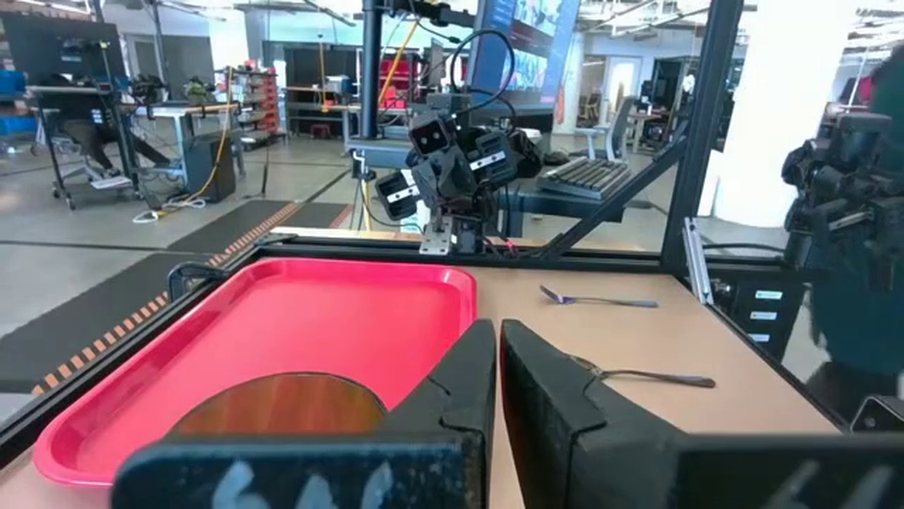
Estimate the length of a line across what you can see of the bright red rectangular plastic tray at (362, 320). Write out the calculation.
Physical span ≈ 45.1 cm
Edges: (77, 402), (475, 295)
Span in pixels = √((475 − 77)² + (402 − 295)²) = 412 px
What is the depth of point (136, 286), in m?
2.717
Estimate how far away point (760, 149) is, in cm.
373.4
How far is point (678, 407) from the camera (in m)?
0.486
